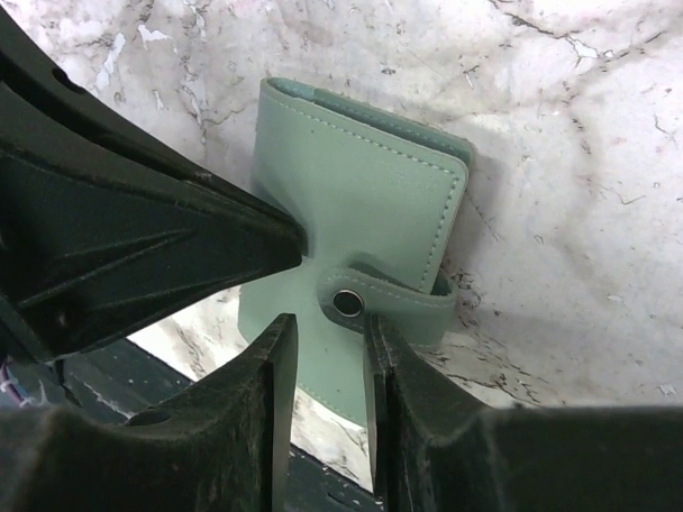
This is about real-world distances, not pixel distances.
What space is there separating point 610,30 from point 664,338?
0.08 metres

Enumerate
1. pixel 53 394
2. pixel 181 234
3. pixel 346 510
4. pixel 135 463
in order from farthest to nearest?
pixel 53 394 > pixel 346 510 > pixel 181 234 > pixel 135 463

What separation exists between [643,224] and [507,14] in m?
0.06

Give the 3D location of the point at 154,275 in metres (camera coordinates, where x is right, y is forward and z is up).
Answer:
(-0.056, 0.148, -0.006)

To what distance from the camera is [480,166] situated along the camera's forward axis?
0.14 meters

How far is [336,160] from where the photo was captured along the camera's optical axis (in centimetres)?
14.5

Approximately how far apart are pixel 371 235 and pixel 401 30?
5.9cm

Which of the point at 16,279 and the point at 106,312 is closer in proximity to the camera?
the point at 16,279

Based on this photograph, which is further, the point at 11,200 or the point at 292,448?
the point at 292,448

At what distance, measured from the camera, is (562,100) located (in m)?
0.12

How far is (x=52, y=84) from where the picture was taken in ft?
0.42

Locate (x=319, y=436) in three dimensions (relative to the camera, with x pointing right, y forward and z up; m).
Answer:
(-0.010, 0.222, -0.083)

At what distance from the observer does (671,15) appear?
103mm

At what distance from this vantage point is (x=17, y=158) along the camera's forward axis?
0.348 feet

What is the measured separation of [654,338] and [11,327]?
16.9 cm

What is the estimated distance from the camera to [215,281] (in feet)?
0.51

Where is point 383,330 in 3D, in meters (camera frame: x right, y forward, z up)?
(0.011, 0.123, -0.019)

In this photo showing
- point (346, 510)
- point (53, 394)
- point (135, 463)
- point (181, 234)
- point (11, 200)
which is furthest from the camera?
point (53, 394)

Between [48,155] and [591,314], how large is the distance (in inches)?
5.60

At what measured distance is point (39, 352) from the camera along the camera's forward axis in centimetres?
13.6

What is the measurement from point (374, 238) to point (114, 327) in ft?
0.27

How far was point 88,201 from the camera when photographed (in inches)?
4.97

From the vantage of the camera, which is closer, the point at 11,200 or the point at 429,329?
the point at 11,200
